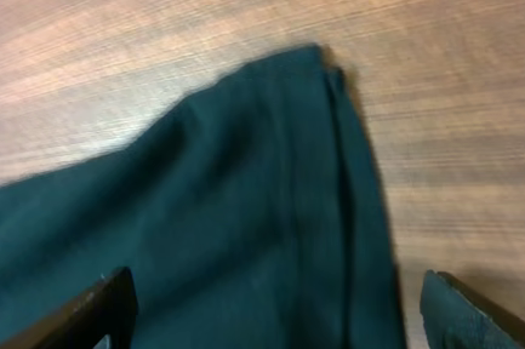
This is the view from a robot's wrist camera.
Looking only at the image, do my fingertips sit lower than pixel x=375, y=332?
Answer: No.
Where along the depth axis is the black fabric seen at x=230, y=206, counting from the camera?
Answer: 5.3 in.
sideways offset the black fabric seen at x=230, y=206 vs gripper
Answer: 0.8 in to the left.
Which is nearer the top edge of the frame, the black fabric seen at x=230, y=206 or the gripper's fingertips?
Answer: The black fabric seen at x=230, y=206.
